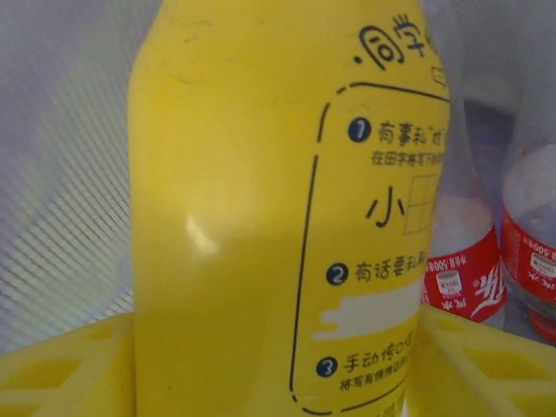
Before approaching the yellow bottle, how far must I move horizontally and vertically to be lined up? Left: 0.1 inches; up: 1.8 inches.
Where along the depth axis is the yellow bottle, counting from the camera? ~2.4 inches.
